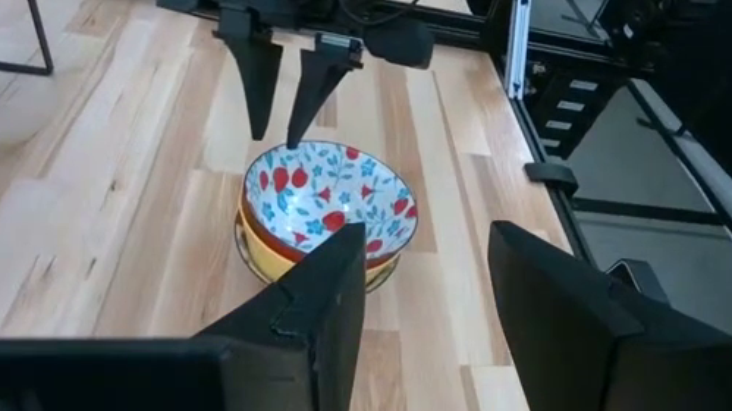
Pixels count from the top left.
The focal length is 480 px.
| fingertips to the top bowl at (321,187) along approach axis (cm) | 25 |
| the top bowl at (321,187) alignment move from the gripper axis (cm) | left: 6, down: 9 |
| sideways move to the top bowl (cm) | left: 6 |
